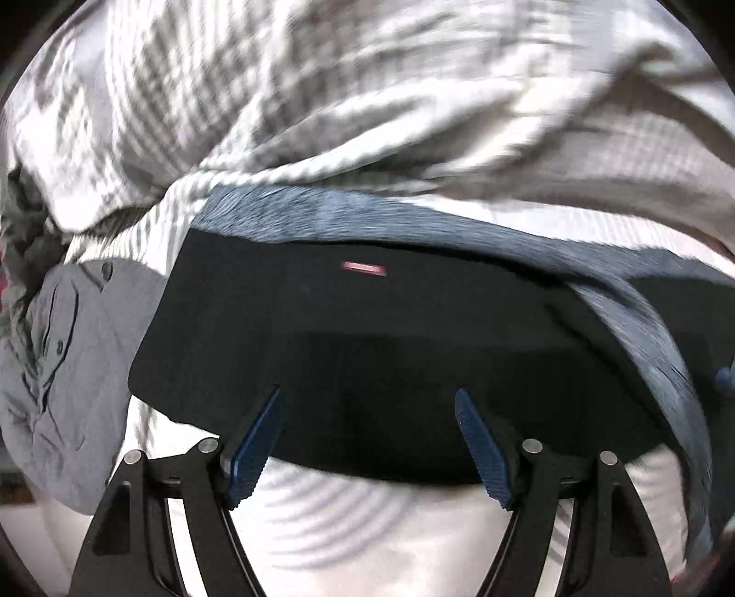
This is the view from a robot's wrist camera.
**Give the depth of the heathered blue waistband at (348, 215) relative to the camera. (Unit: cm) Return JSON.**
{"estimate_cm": 19.1}

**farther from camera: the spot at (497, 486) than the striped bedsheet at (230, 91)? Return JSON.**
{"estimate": false}

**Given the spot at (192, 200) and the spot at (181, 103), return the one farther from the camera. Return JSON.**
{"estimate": "spot at (192, 200)"}

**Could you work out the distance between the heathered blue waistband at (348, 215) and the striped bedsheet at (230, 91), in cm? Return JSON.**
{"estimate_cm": 13.5}

